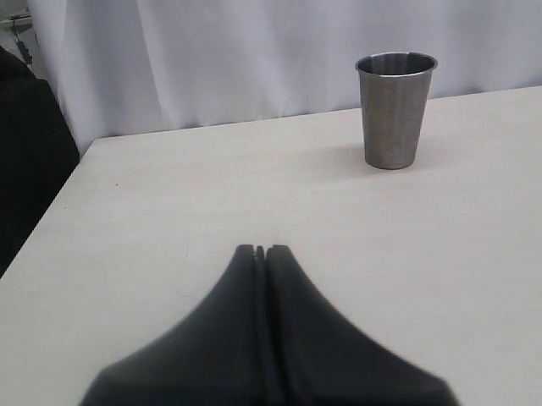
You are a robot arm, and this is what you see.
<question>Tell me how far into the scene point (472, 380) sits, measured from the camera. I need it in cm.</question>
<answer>28.3</answer>
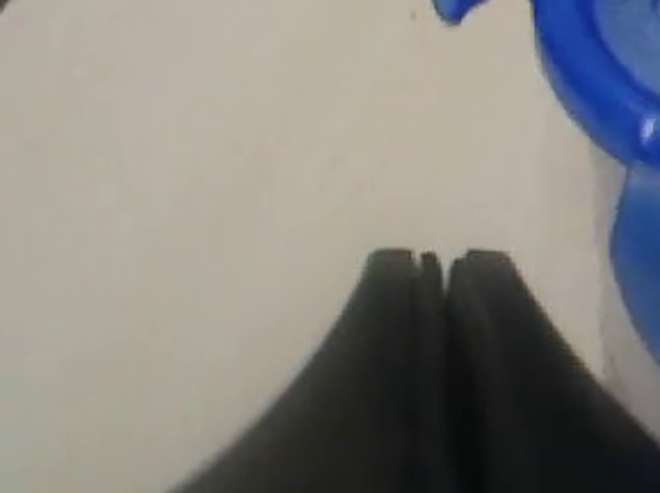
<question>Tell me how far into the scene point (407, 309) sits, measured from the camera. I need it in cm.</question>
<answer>10.1</answer>
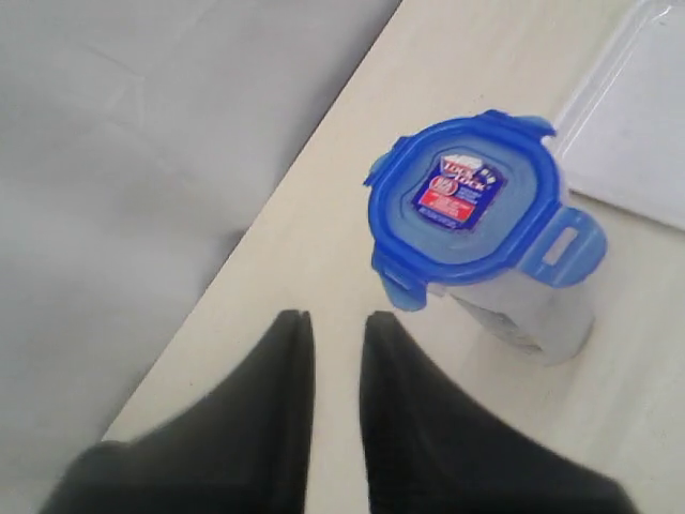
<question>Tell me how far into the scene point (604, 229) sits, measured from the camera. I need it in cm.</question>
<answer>37.4</answer>
